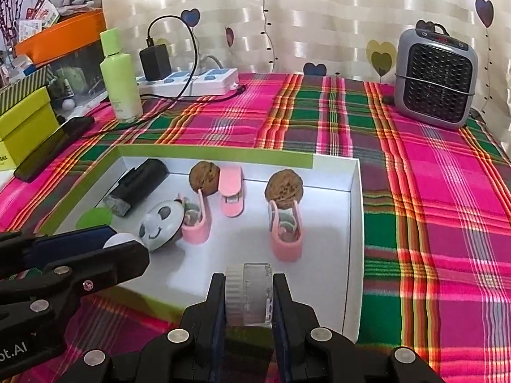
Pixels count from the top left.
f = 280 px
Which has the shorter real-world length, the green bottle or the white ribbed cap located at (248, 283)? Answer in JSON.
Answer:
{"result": "white ribbed cap"}
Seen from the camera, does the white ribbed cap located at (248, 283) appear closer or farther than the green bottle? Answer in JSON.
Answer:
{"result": "closer"}
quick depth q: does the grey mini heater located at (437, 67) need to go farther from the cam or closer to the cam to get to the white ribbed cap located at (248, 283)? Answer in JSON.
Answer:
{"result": "closer"}
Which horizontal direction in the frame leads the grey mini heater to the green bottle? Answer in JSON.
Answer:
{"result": "left"}
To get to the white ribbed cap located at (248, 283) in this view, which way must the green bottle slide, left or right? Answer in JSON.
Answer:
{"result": "right"}
